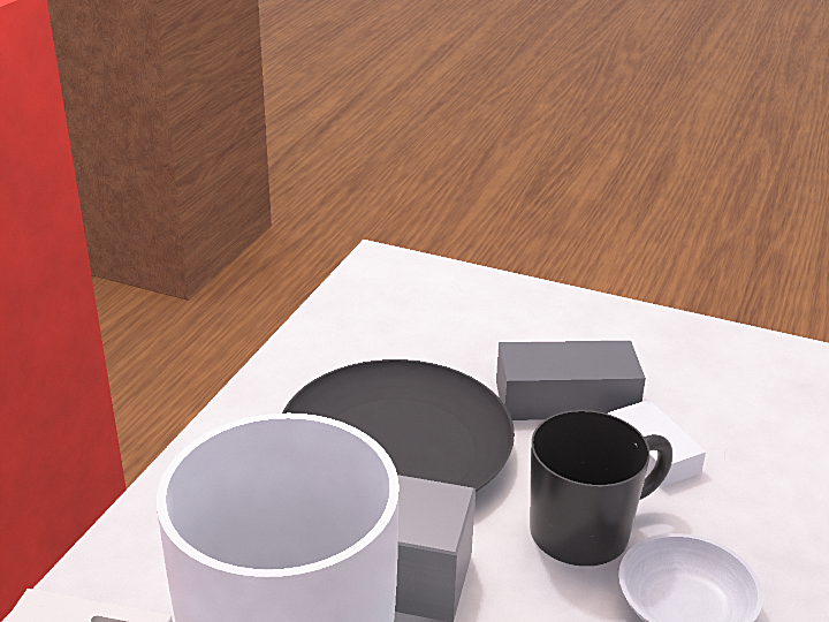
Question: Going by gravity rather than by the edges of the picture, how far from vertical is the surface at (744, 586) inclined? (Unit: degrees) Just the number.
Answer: 34

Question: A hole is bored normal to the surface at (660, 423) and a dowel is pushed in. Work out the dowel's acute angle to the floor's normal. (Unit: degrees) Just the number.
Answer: 0

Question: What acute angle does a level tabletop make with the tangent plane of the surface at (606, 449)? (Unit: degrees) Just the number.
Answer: 87

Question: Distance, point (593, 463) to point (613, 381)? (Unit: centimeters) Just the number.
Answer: 8.9

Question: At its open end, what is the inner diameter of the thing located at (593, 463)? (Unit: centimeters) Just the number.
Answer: 7.0

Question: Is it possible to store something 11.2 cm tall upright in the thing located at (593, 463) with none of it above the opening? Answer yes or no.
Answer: no

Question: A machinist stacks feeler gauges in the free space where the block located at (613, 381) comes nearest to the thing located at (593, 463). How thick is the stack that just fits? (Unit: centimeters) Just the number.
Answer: 8.0

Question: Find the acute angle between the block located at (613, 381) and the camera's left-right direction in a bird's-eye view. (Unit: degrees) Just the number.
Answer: 3

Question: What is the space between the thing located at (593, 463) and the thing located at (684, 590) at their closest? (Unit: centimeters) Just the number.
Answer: 1.0

